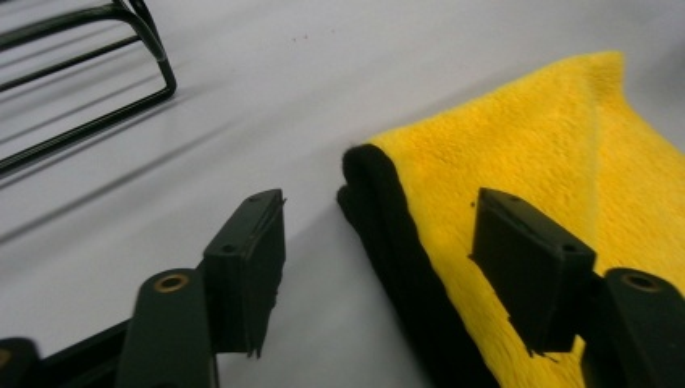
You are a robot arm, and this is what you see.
Query: Camera distance of the yellow cloth @ column 566, row 152 (m)? Format: JSON
Result: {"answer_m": 0.157}
Query: Taking depth into account, what's the distance between the point at column 306, row 28 and the point at column 128, row 243 (m)? Format: JSON
Result: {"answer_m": 0.132}
Query: At what distance from the camera does the point at column 18, row 359 appear (m)? Format: JSON
Result: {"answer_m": 0.053}
Query: Which of the point at column 251, row 228 and the point at column 306, row 28 is at the front, depth-wise? Format: JSON
Result: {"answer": "point at column 251, row 228"}
Query: Let me know the depth of the point at column 68, row 338. Give it in m. Format: JSON
Result: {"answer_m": 0.111}
